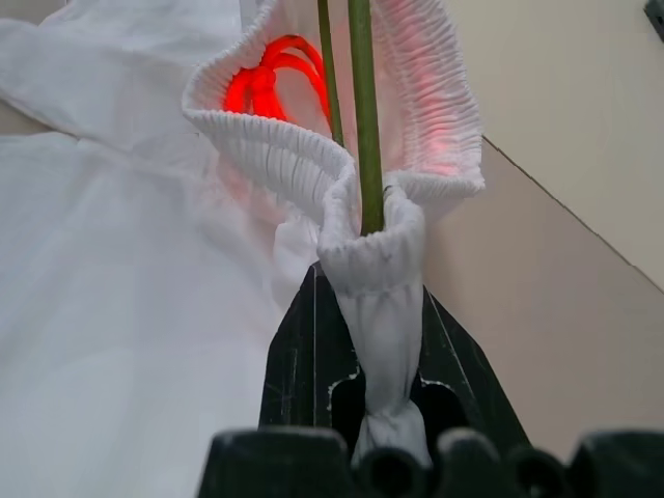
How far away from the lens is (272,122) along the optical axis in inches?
3.53

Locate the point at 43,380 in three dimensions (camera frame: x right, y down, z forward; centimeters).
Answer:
(-12.9, 6.1, 18.4)

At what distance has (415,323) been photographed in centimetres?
6.3

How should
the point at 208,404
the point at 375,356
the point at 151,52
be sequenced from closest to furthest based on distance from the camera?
the point at 375,356 → the point at 208,404 → the point at 151,52

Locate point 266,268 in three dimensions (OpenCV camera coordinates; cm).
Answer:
(-3.1, 1.2, 21.5)

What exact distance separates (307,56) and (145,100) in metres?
0.161

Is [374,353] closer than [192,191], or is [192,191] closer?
[374,353]

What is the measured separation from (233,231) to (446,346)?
6.86 inches

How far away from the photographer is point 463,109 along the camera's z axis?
13.0 cm

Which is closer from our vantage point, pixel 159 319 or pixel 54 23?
pixel 159 319

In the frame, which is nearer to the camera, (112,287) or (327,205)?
(327,205)

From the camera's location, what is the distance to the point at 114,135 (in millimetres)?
242

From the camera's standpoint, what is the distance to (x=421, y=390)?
2.37 inches

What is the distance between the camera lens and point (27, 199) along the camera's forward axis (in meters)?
0.224

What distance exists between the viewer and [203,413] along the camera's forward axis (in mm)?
182

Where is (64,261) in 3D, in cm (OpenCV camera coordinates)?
(-13.6, 0.9, 21.1)

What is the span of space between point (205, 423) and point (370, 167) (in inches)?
6.14

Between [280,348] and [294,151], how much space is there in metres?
0.046

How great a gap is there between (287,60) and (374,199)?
3.20 inches

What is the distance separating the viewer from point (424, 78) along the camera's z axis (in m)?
0.131

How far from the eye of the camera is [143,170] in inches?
9.43

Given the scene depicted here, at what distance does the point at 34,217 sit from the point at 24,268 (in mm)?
30

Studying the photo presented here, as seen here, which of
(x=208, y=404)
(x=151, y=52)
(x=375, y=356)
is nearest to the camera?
(x=375, y=356)
